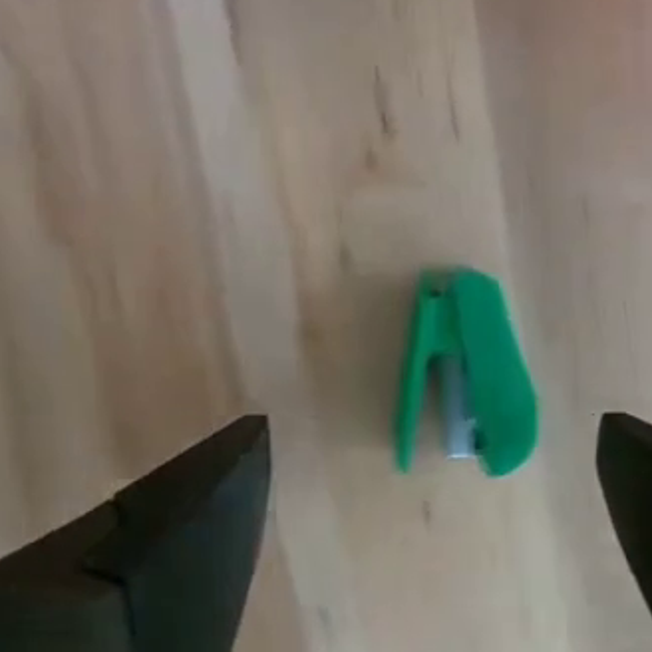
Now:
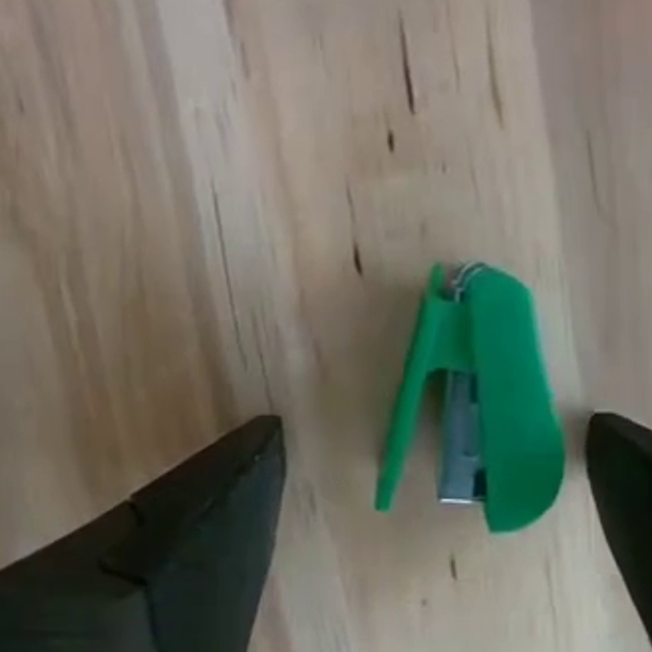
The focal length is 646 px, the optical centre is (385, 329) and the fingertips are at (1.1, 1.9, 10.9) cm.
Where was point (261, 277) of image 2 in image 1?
[268, 276]
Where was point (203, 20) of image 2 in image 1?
[217, 58]
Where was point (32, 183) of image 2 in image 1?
[72, 198]
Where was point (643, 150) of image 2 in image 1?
[571, 170]
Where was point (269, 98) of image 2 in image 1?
[272, 127]
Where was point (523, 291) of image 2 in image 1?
[497, 288]
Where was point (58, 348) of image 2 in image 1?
[92, 335]
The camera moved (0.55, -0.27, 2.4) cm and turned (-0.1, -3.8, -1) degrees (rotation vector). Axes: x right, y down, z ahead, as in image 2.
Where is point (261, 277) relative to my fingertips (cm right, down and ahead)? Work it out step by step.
Same point in image 1: (268, 276)
Lens distortion: small
Without the rotation = (268, 276) rotated by (0.1, 3.8, 1) degrees = (313, 274)
Shift in x = 313 − 261 = 52 px
Pixels from centre = 313 − 385 = -72 px
Depth = (focal length × move right − pixels from centre × move ahead) ÷ shift = (646 × 0.55 − (-72) × 2.4) ÷ 52 = (355.3 − (-172.8)) ÷ 52 = 528.1 ÷ 52 = 10.2 cm
Right of the camera = (x − centre x) × depth ÷ focal length = (261 − 385) × 10.2 ÷ 646 = -2.0 cm
Down from the camera = (y − centre y) × depth ÷ focal length = (277 − 329) × 10.2 ÷ 646 = -0.8 cm
From the fingertips = (right, down, depth) − fingertips = (-2.0, -0.8, 10.2) − (1.1, 1.9, 10.9) = (-3.1, -2.7, -0.7) cm
Between the fingers? no
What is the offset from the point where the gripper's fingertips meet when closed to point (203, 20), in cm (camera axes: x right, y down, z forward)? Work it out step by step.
Same point in image 1: (217, 58)
Lens distortion: small
Without the rotation = (217, 58) rotated by (0.1, 3.8, 1) degrees = (267, 58)
Shift in x = 267 − 203 = 64 px
Pixels from centre = 267 − 385 = -118 px
Depth = (focal length × move right − pixels from centre × move ahead) ÷ shift = (646 × 0.55 − (-118) × 2.4) ÷ 64 = (355.3 − (-283.2)) ÷ 64 = 638.5 ÷ 64 = 10.0 cm
Right of the camera = (x − centre x) × depth ÷ focal length = (203 − 385) × 10.0 ÷ 646 = -2.8 cm
Down from the camera = (y − centre y) × depth ÷ focal length = (20 − 329) × 10.0 ÷ 646 = -4.8 cm
From the fingertips = (right, down, depth) − fingertips = (-2.8, -4.8, 10.0) − (1.1, 1.9, 10.9) = (-3.9, -6.7, -0.9) cm
Between the fingers? no
